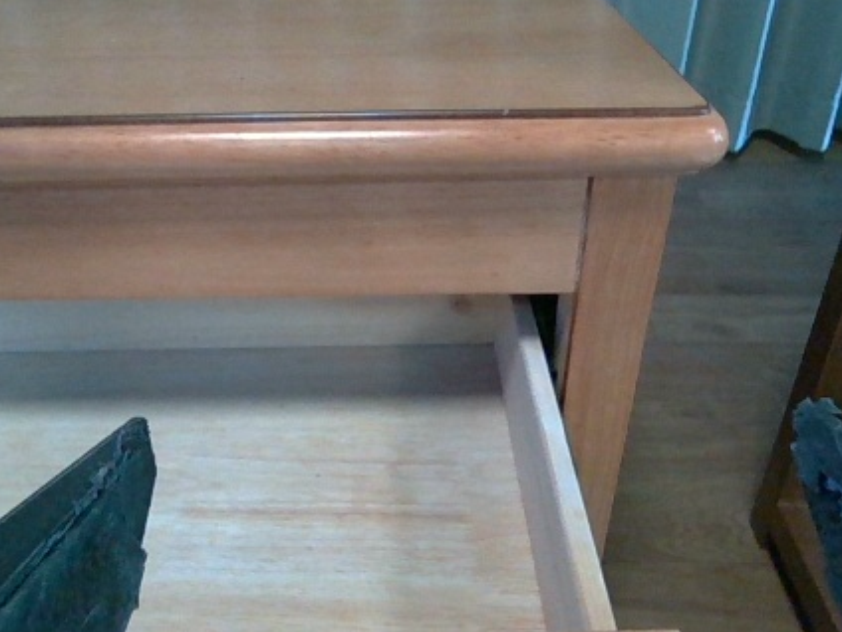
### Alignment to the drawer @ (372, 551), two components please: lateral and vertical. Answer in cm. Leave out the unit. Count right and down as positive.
-2.1, +23.5

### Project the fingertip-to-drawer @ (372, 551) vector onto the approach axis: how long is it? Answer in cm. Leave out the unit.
17.8

